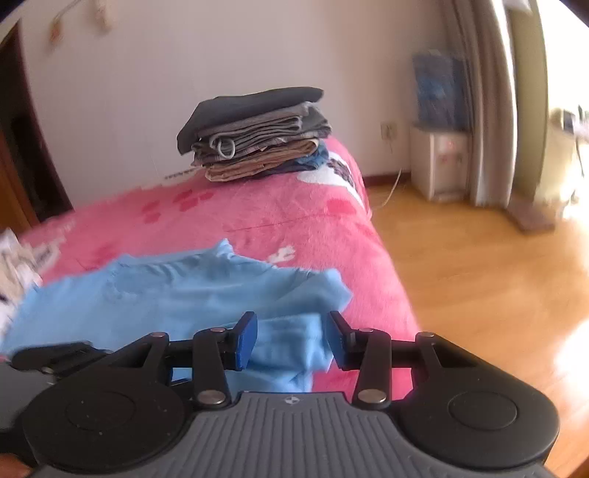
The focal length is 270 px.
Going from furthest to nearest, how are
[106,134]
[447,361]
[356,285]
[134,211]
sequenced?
[106,134]
[134,211]
[356,285]
[447,361]

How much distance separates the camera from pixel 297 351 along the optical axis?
0.178 m

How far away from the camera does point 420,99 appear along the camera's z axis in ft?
3.445

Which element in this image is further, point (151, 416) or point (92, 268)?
point (92, 268)

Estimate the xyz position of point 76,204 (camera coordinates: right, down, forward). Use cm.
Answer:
(-155.7, -34.6, 150.3)

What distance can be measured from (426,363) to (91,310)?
0.393 metres

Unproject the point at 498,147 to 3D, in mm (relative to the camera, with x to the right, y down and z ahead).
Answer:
(921, -477, 917)

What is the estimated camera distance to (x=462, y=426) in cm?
4.3

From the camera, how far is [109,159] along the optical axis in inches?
52.41

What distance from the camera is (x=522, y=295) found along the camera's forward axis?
704 mm

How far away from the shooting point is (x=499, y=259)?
33.80 inches

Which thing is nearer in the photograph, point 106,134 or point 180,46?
point 180,46

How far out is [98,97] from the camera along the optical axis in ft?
3.602

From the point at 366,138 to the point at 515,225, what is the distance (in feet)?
2.867

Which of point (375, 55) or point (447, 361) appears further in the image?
point (375, 55)

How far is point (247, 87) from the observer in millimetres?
1148

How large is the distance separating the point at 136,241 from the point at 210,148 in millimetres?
214

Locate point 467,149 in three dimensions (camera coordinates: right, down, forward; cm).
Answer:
(83.2, -49.5, 106.0)

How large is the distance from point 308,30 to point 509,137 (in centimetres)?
102.5

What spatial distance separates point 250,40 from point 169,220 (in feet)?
3.553

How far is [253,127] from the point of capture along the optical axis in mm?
439

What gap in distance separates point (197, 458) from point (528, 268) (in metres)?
1.194

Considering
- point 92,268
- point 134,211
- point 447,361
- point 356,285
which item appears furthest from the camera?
point 134,211
